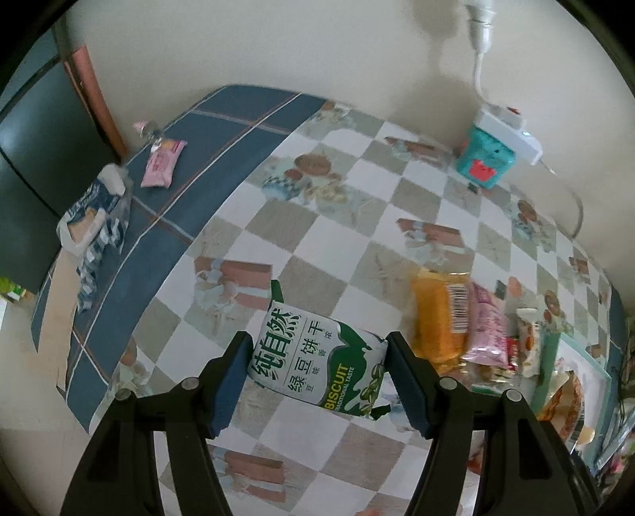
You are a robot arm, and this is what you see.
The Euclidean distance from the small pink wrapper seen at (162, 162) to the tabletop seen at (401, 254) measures 0.353m.
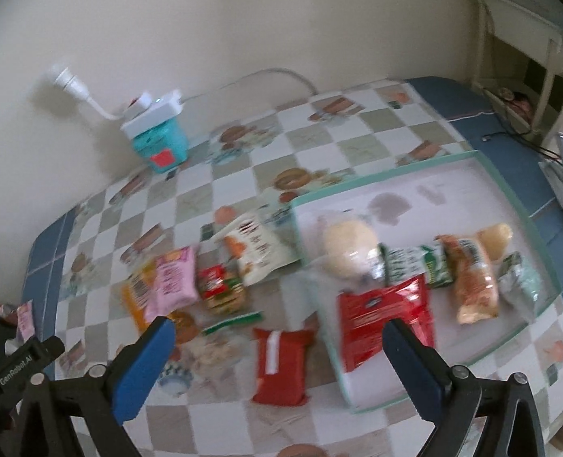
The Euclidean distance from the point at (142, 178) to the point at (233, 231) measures 0.300m.
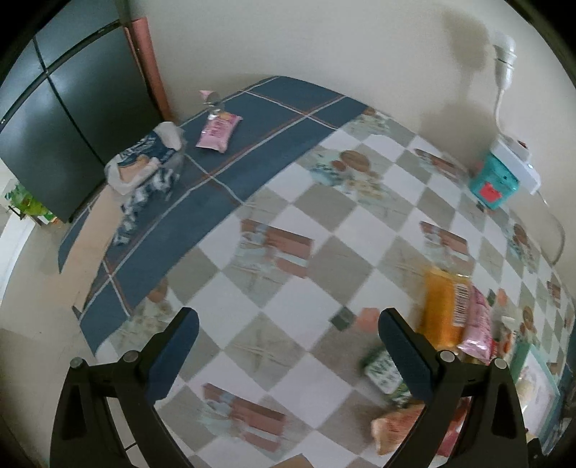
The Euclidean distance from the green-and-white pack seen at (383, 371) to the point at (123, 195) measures 0.430m.
